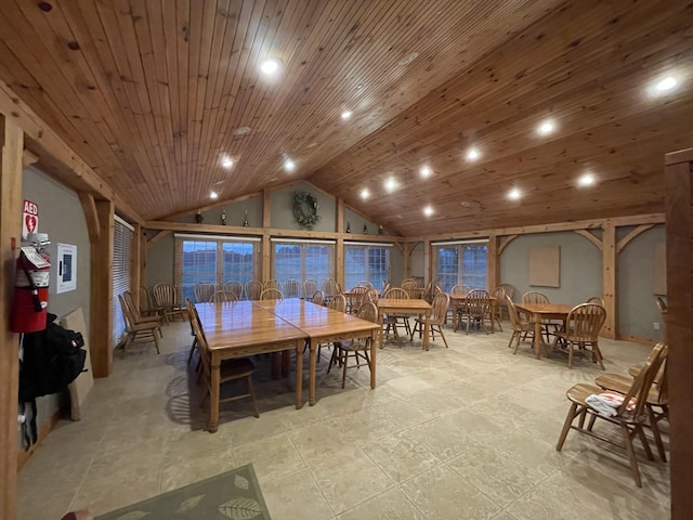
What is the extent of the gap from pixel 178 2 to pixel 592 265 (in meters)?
7.36

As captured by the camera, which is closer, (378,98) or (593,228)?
(378,98)

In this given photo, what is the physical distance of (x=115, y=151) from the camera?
251 centimetres

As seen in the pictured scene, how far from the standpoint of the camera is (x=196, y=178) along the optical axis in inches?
163

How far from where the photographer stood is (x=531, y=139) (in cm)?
410

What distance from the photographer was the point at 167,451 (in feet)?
7.11

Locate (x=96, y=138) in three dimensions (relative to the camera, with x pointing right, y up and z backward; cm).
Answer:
(-189, 92, -218)

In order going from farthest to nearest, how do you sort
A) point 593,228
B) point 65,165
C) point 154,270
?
point 154,270 → point 593,228 → point 65,165

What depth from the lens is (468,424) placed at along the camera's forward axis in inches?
101

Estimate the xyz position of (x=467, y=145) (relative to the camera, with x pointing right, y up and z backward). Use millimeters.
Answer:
(1941, 1837, -4625)

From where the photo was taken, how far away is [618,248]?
5.34m

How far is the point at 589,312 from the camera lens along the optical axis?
3.96 meters

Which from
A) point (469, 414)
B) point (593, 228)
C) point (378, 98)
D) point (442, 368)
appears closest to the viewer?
point (469, 414)

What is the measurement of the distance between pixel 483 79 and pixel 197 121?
3.14 meters

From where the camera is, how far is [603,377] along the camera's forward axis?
245cm

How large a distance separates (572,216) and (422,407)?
17.3ft

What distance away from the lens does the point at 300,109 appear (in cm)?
287

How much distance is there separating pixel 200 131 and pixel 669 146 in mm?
5335

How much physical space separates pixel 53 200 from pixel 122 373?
224cm

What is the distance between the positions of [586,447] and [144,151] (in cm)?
452

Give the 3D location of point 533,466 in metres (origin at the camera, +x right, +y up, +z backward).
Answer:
(1.33, -1.47, -2.05)

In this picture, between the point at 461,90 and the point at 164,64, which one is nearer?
the point at 164,64

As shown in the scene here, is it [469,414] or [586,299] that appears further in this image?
[586,299]
